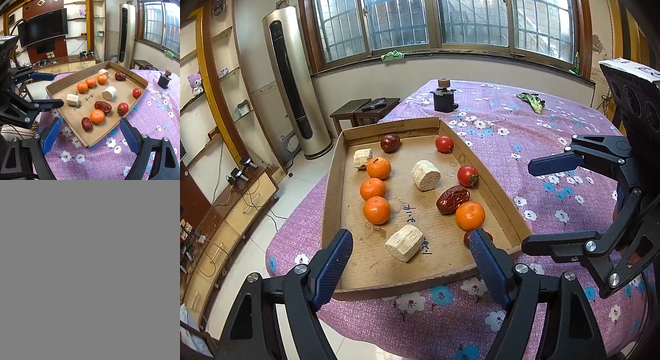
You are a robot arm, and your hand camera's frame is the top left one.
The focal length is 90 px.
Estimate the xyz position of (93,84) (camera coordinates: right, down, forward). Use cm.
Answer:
(0.9, -1.7, 27.2)

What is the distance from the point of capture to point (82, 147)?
0.148 meters

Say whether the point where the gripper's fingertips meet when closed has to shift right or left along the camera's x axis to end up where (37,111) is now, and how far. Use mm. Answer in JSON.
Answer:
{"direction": "left", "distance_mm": 74}

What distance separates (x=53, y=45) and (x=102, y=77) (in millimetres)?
1997

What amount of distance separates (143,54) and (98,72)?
176.1 centimetres

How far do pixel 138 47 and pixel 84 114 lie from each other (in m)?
2.071

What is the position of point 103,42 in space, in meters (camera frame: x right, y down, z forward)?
(0.312, -1.139, 1.798)

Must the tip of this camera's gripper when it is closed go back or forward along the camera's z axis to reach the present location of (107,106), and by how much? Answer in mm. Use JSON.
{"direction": "forward", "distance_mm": 71}

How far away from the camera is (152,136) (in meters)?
0.150

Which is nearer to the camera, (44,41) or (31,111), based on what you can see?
(31,111)

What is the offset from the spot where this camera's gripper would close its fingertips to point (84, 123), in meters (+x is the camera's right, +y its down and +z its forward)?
(-0.013, 0.027, 0.046)

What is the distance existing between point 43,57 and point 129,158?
2.362 metres

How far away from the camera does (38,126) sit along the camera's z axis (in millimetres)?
182

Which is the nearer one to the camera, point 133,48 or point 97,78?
point 97,78

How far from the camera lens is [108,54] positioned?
2.069 meters

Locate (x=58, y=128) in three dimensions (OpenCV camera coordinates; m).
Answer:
(-0.041, 0.049, 0.095)

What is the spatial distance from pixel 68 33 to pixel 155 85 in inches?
79.26

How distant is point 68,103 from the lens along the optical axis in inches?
8.64

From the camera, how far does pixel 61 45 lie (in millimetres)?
1767

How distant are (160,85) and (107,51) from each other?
195.1 centimetres

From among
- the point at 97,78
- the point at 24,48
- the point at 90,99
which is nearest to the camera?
the point at 90,99

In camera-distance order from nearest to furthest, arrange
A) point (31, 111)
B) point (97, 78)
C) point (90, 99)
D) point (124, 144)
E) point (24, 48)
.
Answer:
point (31, 111), point (124, 144), point (90, 99), point (97, 78), point (24, 48)

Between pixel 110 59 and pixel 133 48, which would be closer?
pixel 133 48

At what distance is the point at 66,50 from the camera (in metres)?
1.887

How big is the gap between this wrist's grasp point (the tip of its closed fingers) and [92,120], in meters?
0.058

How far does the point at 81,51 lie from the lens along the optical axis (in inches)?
78.34

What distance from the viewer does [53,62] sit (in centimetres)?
168.7
